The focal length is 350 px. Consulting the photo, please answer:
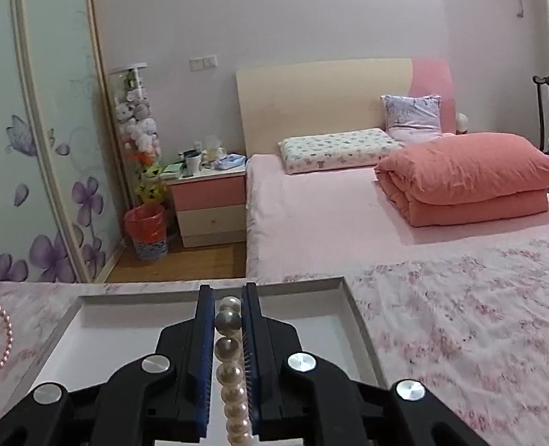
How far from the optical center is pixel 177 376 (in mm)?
77

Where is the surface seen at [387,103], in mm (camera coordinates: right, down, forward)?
(725, -734, 2043)

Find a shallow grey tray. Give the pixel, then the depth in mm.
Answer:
[360, 338], 315 mm

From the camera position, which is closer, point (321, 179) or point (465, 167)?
point (465, 167)

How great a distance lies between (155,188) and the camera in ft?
6.828

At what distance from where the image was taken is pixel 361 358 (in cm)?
30.3

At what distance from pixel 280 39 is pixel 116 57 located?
42.43 inches

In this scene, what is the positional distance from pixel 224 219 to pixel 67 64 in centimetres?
128.6

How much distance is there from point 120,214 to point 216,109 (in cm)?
93.9

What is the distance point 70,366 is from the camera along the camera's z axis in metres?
0.310

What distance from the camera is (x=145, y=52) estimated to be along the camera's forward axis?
6.451 feet

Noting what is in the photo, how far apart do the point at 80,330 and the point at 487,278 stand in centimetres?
51.3

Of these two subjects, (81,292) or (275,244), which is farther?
(275,244)

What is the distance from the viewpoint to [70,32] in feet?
5.087

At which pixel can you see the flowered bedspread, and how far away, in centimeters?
(515, 350), 27.8 centimeters

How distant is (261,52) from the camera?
2029mm

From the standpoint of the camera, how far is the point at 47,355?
293 mm

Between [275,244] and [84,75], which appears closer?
[275,244]

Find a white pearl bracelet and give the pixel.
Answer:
[232, 384]

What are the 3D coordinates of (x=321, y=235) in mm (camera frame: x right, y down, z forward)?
(163, 43, 1208)
